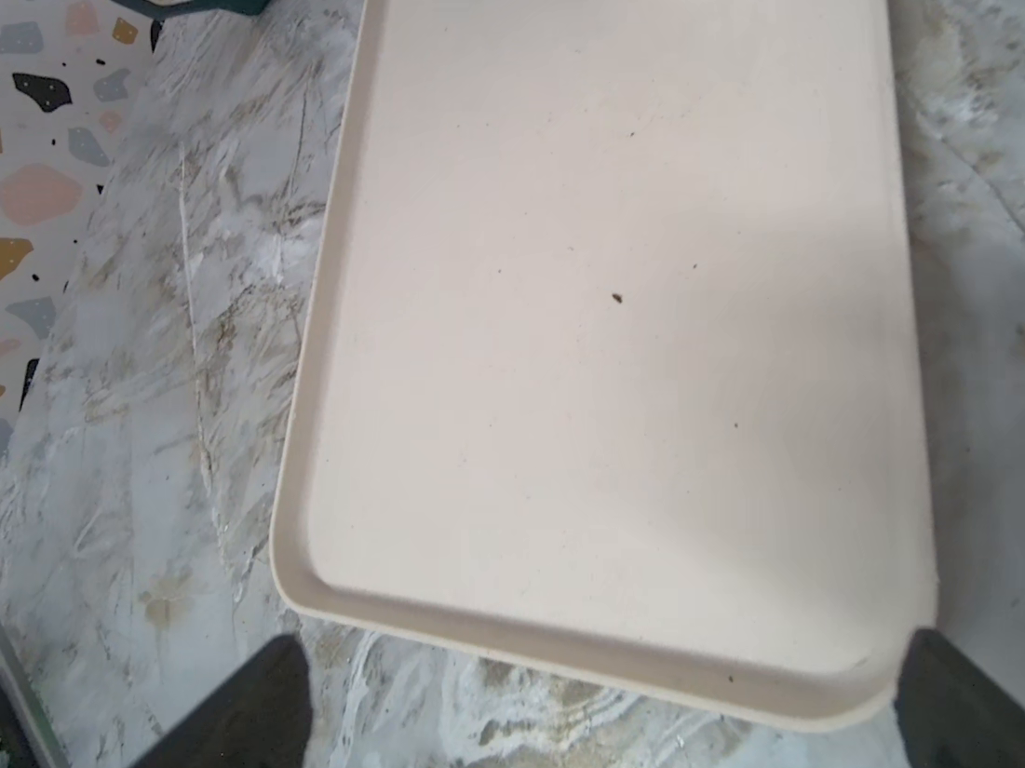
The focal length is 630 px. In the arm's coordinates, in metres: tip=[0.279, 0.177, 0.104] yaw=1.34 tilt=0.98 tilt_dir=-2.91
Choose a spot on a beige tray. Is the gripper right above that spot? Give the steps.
Beige tray: pixel (595, 334)
Where the gripper would land: (798, 630)
Offset right in the image ≈ -0.063 m
Offset up in the image ≈ 0.087 m
Image right, in the arm's axes = (cos(yaw), sin(yaw)) = (cos(1.34), sin(1.34)) = (0.229, 0.973)
Image up, in the arm's axes = (-sin(yaw), cos(yaw)) = (-0.973, 0.229)
Move = offset right · image right + offset up · image up = -0.063 · (0.229, 0.973) + 0.087 · (-0.973, 0.229) = (-0.099, -0.041) m
New position = tip + move = (0.279, 0.177) + (-0.099, -0.041) = (0.180, 0.136) m
Distance to move = √((-0.099)² + (-0.041)²) = 0.107 m
Lined up (within 0.02 m)? 0.107 ≥ 0.02, so no
